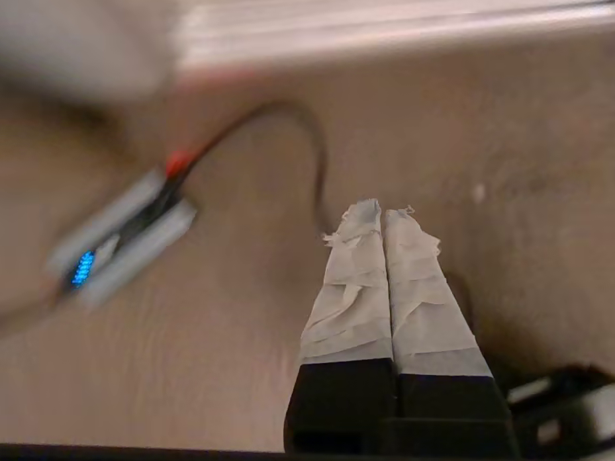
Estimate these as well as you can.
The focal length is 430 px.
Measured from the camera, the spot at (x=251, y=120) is 784 millimetres away.
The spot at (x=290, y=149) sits 794 millimetres from the camera.
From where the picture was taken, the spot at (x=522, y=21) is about 744 millimetres away.
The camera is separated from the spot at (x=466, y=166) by 827 millimetres.
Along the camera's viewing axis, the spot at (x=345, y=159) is 804 millimetres out.
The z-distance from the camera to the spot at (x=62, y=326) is 784 millimetres.
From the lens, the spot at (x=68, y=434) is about 798 millimetres away.
